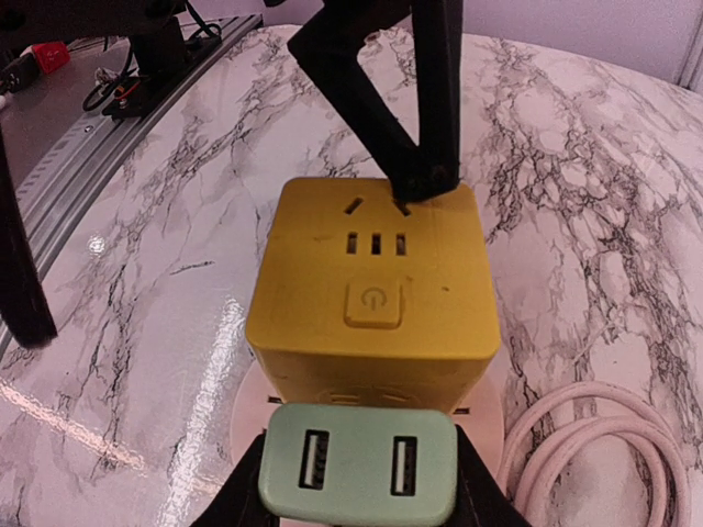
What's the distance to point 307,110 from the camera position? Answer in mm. 305mm
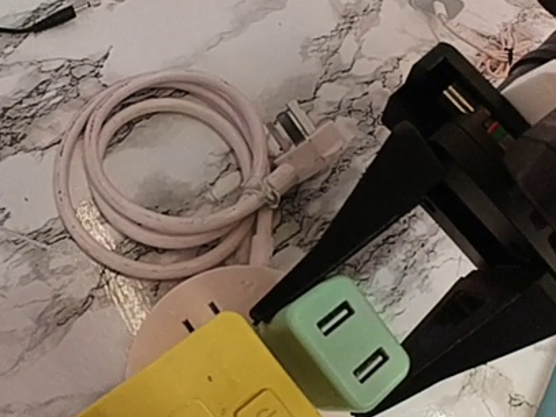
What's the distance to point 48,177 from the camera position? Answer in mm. 206mm
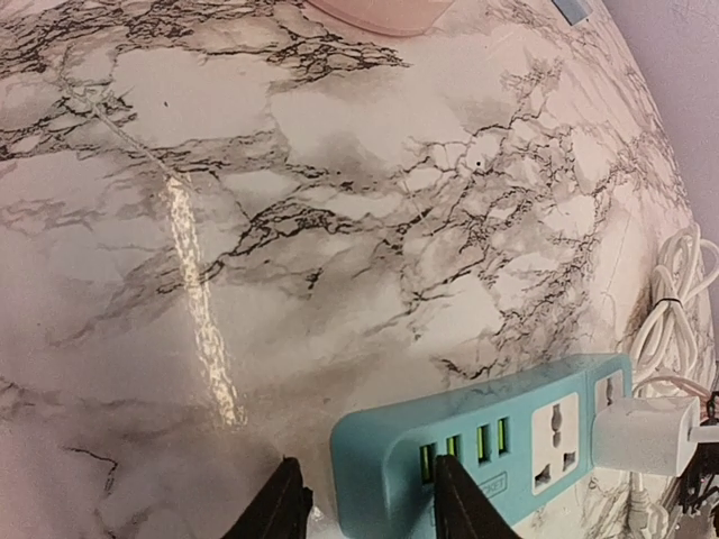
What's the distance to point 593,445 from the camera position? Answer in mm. 135mm
